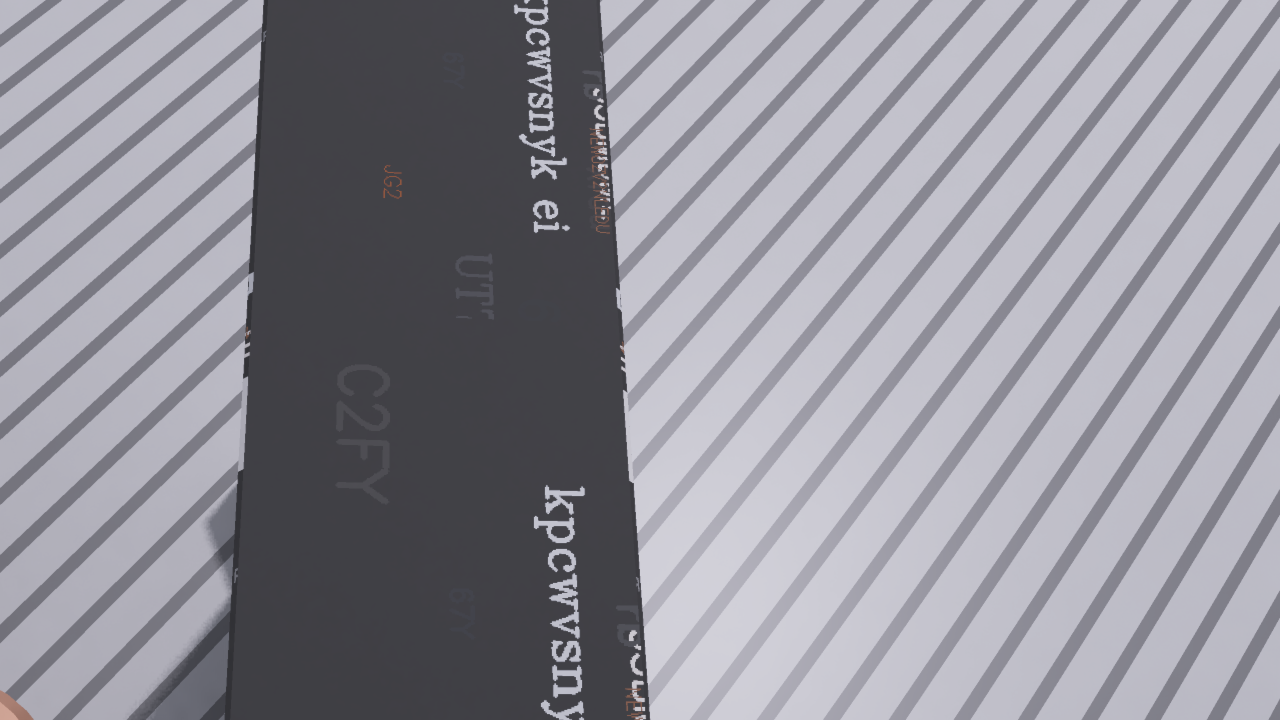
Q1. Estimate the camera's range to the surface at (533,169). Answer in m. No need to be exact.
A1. Somewhere near 0.36 meters.

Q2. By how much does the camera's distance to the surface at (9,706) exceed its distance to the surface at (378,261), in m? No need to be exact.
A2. Roughly 0.23 meters farther from the camera.

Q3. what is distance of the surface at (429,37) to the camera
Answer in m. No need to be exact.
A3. The depth is 0.38 meters.

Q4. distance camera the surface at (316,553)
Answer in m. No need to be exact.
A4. 0.31 meters.

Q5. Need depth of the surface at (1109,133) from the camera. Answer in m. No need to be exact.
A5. 0.81 meters or so.

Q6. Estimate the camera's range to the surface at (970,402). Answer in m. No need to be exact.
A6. That's 0.73 meters.

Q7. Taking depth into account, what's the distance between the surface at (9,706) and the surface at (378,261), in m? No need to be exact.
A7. They're about 0.29 meters apart.

